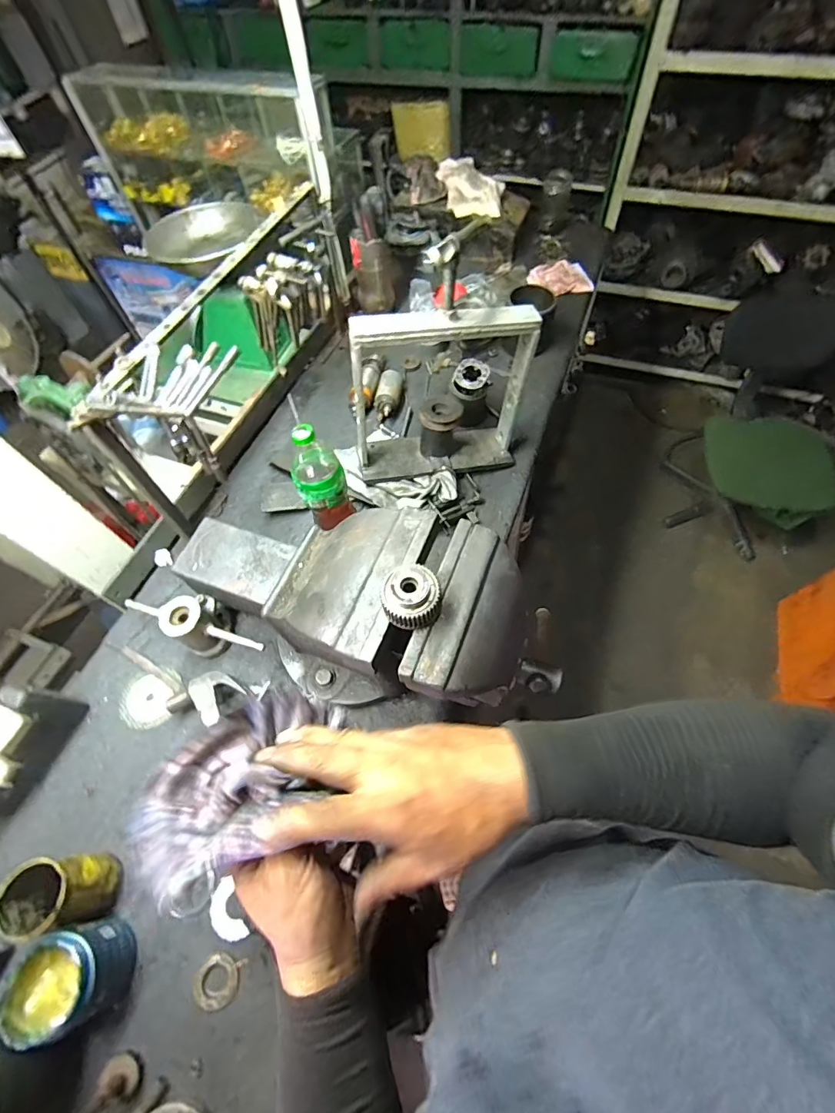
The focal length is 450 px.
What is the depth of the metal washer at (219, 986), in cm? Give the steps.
Opposite edges: (225, 952), (210, 1013)
True size ≈ 7.7 cm
Size in pixels = √((225 - 210)² + (1013 - 952)²) = 63 px
Distance = focal length × true size / size in pixels = 450 × 7.7 / 63 = 55.0 cm
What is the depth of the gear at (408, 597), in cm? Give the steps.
Opposite edges: (412, 565), (412, 630)
True size ≈ 6.8 cm
Size in pixels = 630 - 565 = 65 px
Distance = focal length × true size / size in pixels = 450 × 6.8 / 65 = 47.1 cm
